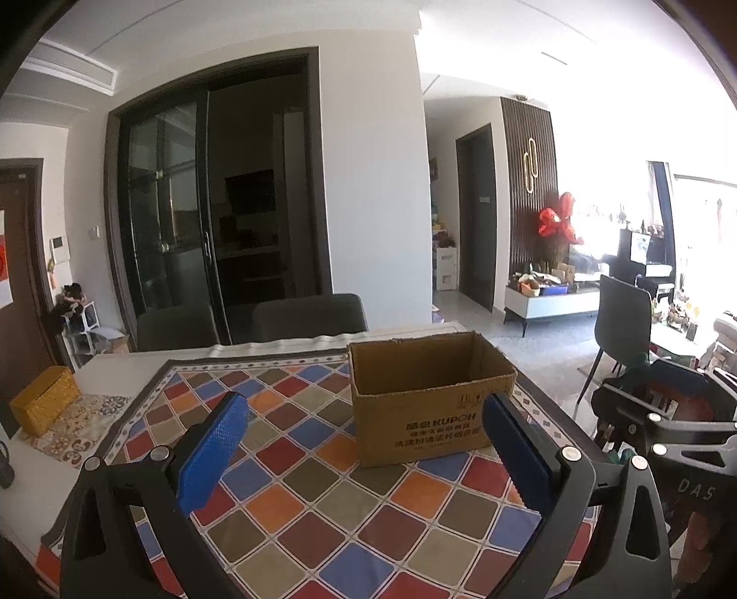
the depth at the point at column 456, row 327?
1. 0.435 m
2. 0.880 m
2

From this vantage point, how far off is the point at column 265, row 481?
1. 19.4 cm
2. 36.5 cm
2

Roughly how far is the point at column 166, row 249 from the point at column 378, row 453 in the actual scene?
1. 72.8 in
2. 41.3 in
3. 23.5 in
1

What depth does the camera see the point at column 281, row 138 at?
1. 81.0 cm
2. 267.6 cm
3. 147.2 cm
3

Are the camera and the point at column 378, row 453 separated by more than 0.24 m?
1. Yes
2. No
1

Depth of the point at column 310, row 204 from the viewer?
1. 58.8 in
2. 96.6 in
1

